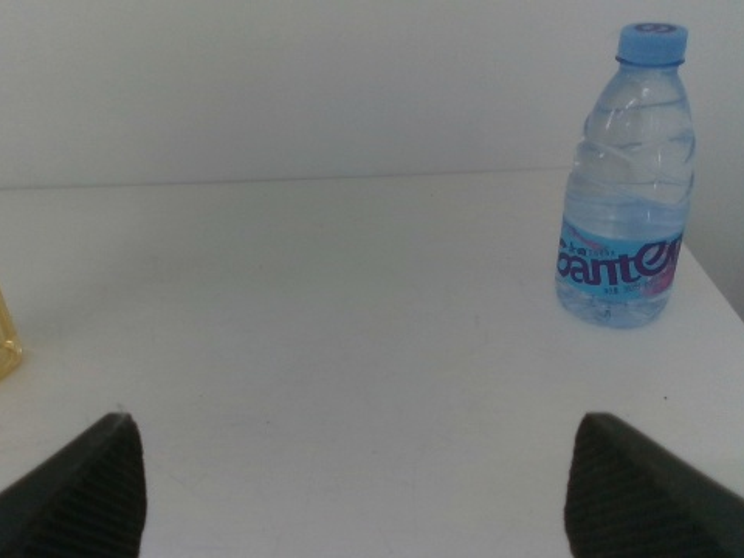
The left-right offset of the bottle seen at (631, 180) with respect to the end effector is 15.4 centimeters to the right.
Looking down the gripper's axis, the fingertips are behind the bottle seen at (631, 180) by 26.0 centimeters.
